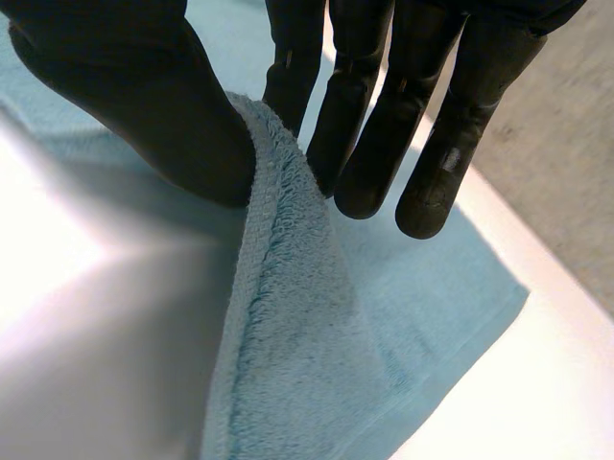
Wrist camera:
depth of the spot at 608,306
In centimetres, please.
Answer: around 56.8cm
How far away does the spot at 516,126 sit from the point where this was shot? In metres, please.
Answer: around 0.588m
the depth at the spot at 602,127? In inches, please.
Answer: around 20.7in
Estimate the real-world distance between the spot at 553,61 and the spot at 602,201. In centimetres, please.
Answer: around 21.5cm
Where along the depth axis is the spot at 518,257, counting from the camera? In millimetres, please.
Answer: around 530mm
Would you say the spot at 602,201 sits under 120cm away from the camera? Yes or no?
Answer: yes
